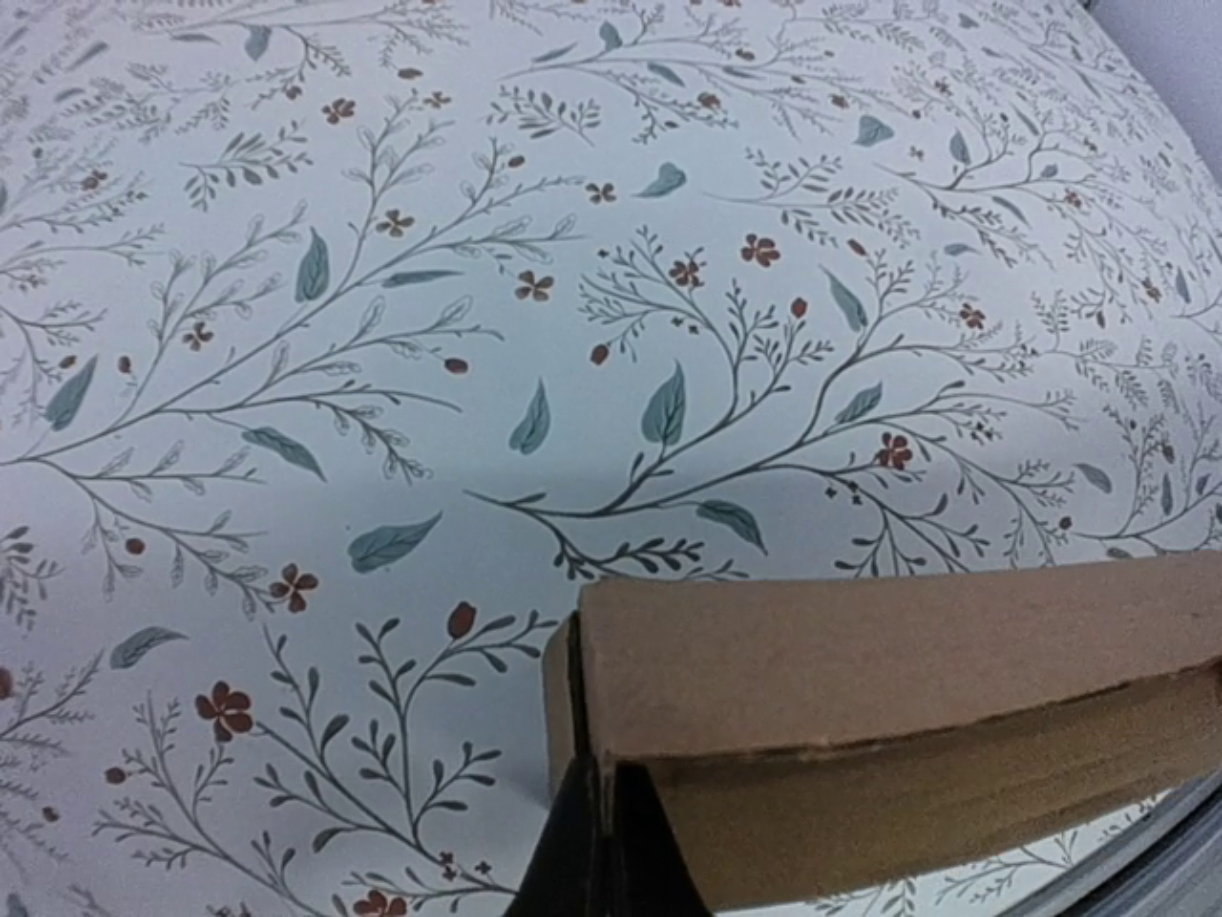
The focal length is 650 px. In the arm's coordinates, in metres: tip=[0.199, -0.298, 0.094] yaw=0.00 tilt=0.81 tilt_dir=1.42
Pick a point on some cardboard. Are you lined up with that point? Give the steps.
Cardboard: at (837, 736)
Where the gripper would land if lowered straight down: (560, 739)
Gap right in the image ≈ 0.023 m
Gap up in the image ≈ 0.009 m
Image right, in the arm's axes = (cos(yaw), sin(yaw)) = (cos(0.00), sin(0.00)) = (1.000, 0.000)
Image up, in the arm's axes = (-sin(yaw), cos(yaw)) = (0.000, 1.000)
Move = gap right × image right + gap up × image up = 0.023 × (1.000, 0.000) + 0.009 × (0.000, 1.000) = (0.023, 0.009) m
New position = tip + move = (0.199, -0.298) + (0.023, 0.009) = (0.222, -0.289) m
Length of the move = √(0.023² + 0.009²) = 0.025 m
Lined up (within 0.02 m)? 0.025 ≥ 0.02, so no
